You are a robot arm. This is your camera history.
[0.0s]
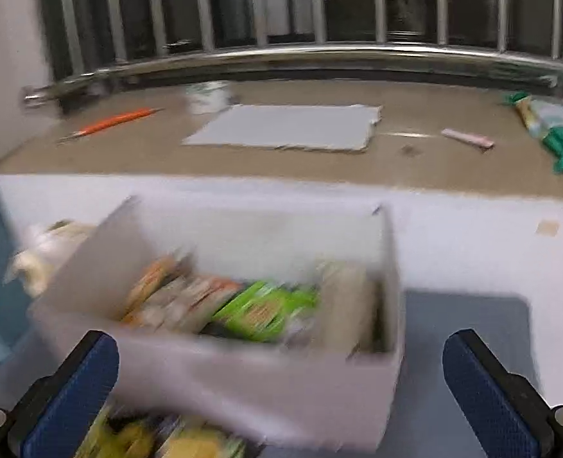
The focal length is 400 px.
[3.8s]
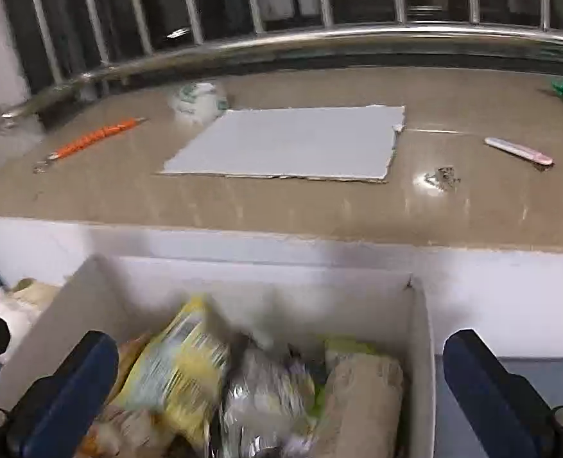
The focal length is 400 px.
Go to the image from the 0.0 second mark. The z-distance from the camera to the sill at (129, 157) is 21.8 in.
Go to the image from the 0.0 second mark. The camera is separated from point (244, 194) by 16.8 in.
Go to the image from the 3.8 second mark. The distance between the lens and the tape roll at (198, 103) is 22.7 in.
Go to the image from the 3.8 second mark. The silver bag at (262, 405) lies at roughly 9.4 in from the camera.
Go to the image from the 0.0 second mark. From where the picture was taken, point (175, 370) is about 10.3 in away.
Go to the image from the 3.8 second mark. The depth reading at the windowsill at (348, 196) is 14.0 in.
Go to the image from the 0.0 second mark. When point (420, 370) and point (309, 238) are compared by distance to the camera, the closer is point (420, 370).
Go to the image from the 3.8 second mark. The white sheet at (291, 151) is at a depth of 17.4 in.
